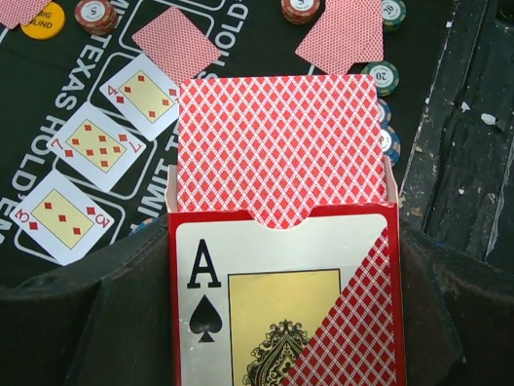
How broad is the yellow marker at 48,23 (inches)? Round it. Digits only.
2
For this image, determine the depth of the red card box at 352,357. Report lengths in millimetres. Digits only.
45
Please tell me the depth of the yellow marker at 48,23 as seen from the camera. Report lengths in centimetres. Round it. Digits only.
43
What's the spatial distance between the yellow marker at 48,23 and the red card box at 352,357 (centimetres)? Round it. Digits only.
51
